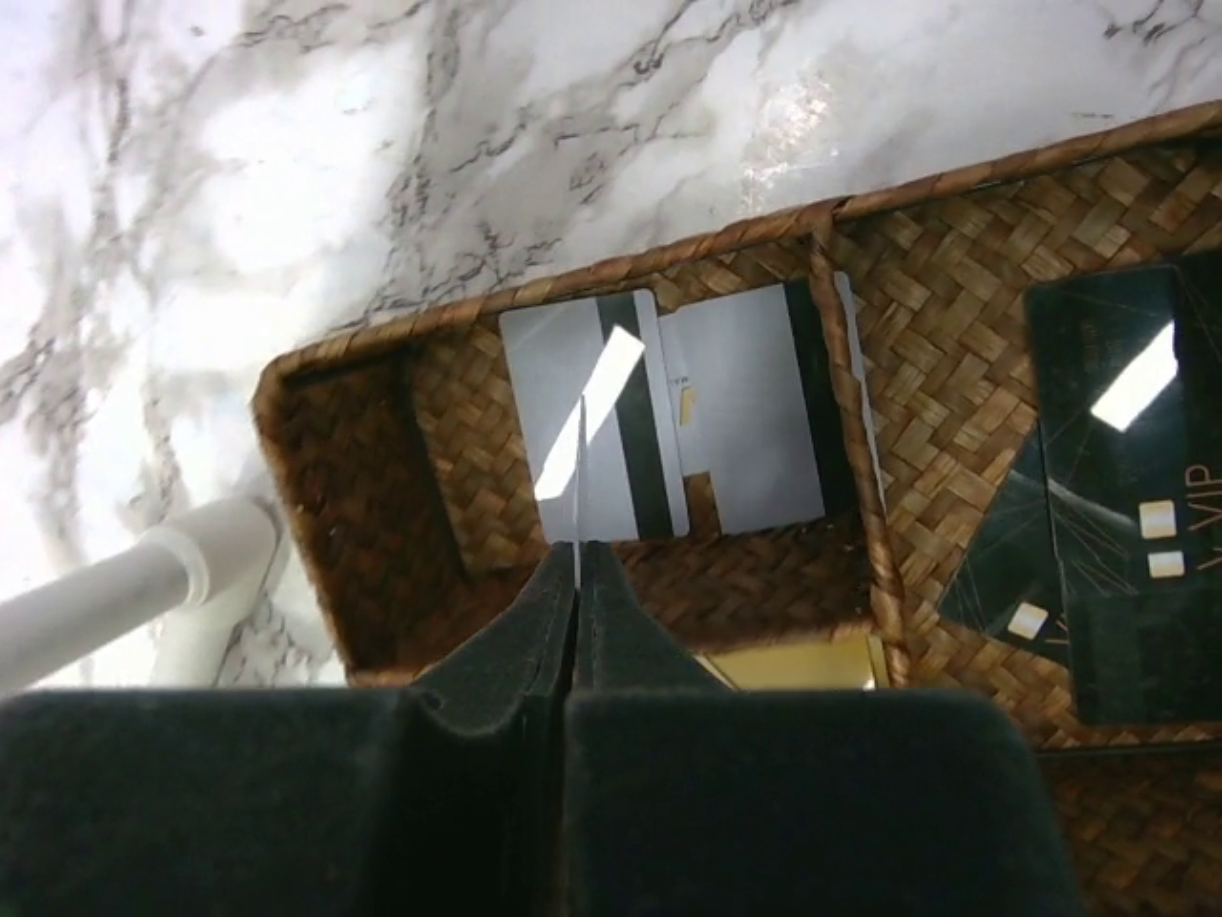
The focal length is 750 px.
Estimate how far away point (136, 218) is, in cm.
28.6
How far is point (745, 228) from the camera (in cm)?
15.7
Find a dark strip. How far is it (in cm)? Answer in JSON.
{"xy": [837, 482], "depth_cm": 24.3}
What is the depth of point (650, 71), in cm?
22.7
